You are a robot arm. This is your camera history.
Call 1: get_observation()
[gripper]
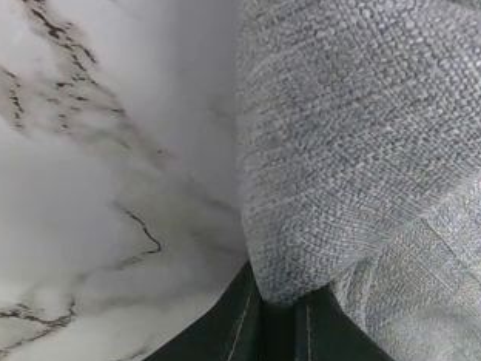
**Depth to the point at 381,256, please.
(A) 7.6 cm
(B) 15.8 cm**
(B) 15.8 cm

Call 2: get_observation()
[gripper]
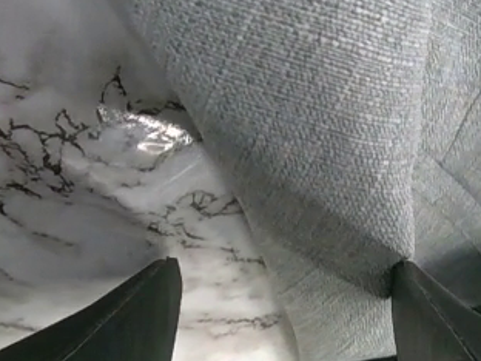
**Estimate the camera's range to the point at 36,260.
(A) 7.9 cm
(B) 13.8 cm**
(B) 13.8 cm

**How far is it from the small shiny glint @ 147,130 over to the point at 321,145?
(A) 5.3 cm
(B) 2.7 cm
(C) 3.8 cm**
(C) 3.8 cm

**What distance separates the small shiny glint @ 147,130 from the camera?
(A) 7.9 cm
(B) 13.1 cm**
(B) 13.1 cm

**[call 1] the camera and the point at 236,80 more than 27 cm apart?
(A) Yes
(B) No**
(B) No

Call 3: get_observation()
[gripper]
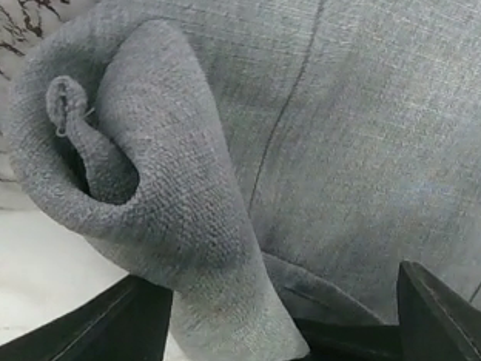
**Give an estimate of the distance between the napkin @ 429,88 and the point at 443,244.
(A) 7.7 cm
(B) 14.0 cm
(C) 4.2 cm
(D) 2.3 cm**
(A) 7.7 cm

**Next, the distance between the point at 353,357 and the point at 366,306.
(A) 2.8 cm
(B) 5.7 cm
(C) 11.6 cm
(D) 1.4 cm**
(B) 5.7 cm

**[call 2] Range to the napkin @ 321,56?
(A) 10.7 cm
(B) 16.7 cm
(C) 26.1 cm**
(A) 10.7 cm

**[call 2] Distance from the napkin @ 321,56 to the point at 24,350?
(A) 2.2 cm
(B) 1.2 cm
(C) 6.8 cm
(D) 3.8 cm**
(C) 6.8 cm

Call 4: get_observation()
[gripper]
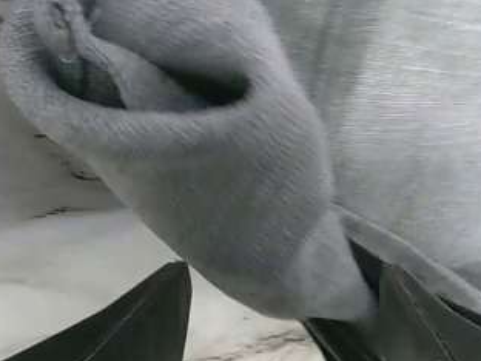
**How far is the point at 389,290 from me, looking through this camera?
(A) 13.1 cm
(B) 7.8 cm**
(A) 13.1 cm

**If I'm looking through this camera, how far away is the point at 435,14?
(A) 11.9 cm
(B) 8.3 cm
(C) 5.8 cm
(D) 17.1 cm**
(D) 17.1 cm

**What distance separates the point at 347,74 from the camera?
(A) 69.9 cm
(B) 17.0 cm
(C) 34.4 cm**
(B) 17.0 cm

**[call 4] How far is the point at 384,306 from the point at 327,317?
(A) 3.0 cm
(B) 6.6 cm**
(A) 3.0 cm

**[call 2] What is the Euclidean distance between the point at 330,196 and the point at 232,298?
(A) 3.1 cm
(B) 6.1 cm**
(B) 6.1 cm

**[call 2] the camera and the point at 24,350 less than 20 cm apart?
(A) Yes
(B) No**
(A) Yes

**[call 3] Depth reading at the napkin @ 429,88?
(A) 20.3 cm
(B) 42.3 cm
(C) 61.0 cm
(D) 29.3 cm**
(A) 20.3 cm

